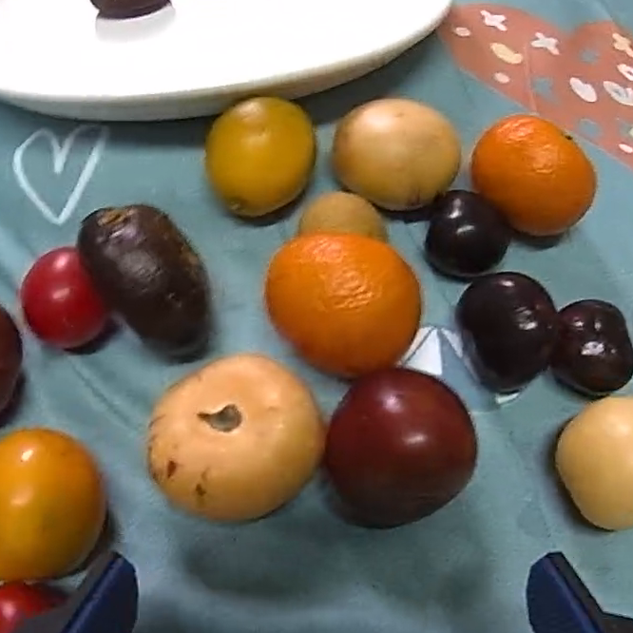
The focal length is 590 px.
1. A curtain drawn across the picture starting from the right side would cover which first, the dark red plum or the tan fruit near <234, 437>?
the dark red plum
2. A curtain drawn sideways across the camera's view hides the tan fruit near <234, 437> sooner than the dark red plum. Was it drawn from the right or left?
left
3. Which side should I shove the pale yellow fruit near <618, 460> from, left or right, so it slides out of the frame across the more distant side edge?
right
